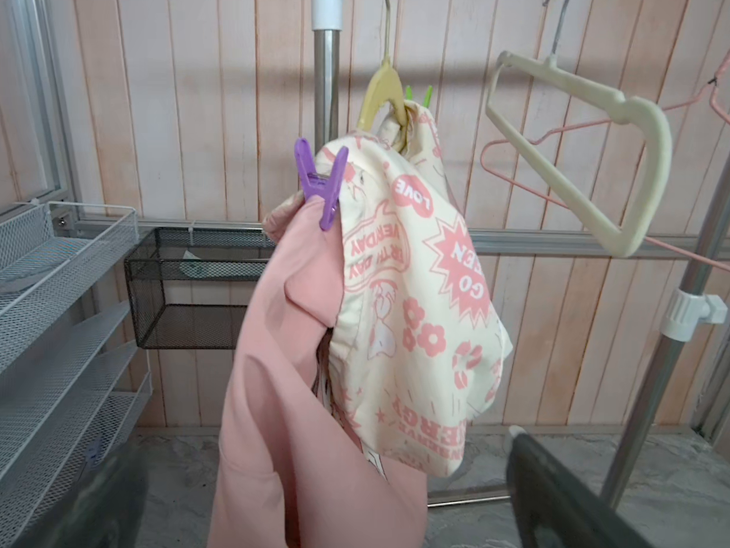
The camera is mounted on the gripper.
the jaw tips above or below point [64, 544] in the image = Above.
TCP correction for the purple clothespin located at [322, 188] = 0.1 inches left / 0.5 inches up.
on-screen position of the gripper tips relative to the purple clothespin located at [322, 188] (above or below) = Below.
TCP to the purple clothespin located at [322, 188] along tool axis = 5.3 inches.
